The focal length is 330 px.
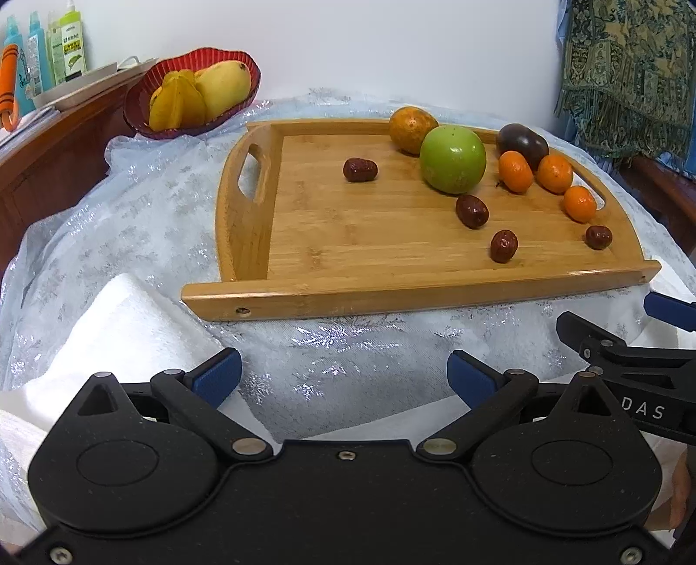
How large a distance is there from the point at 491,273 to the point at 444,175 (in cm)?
10.4

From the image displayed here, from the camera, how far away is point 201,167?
0.995 ft

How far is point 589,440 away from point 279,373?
0.141m

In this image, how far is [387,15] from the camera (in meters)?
0.501

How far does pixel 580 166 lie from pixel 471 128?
146mm

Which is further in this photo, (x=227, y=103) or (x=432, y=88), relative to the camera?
(x=432, y=88)

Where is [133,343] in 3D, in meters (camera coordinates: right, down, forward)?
(-0.103, 0.034, 0.130)

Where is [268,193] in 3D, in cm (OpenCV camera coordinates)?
(-6.0, -6.2, 24.3)

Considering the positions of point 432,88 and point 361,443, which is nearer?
point 361,443

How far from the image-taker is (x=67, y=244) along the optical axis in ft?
0.760

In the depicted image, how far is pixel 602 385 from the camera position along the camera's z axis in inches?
2.80

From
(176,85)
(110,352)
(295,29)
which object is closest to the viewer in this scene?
(110,352)

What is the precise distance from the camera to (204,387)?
10.0 cm

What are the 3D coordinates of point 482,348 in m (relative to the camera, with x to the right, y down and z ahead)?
(0.077, 0.043, 0.170)

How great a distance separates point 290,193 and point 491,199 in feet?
0.577

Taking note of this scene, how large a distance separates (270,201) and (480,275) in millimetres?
159

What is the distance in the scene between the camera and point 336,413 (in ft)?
0.477

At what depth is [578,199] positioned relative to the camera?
24.2 cm

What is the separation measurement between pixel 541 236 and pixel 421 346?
15.3 centimetres

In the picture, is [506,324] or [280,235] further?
[280,235]

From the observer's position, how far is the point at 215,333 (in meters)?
0.167

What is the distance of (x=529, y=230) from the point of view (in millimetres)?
238

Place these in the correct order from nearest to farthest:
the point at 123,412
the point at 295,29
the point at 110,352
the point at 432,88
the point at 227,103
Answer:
the point at 123,412 < the point at 110,352 < the point at 227,103 < the point at 295,29 < the point at 432,88
